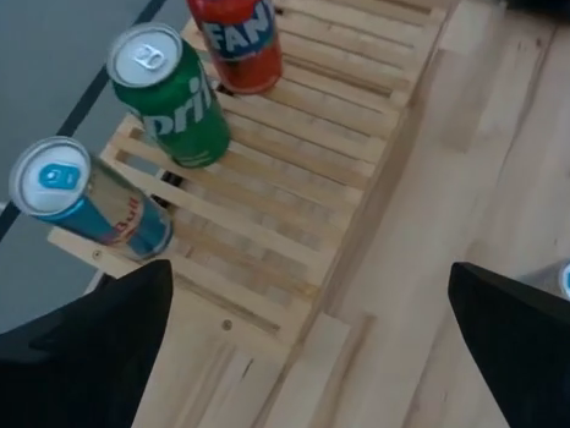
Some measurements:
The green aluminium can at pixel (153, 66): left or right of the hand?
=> Easy: left.
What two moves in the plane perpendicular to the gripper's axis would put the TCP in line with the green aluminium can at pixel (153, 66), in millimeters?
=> The gripper should go 100 mm to the left and 59 mm up.
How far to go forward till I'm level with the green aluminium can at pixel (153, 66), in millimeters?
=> Roughly 187 mm.
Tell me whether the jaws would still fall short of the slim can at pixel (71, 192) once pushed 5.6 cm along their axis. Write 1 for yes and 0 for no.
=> 1
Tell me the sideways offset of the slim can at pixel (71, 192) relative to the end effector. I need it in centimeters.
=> It comes to 13.6 cm to the left.
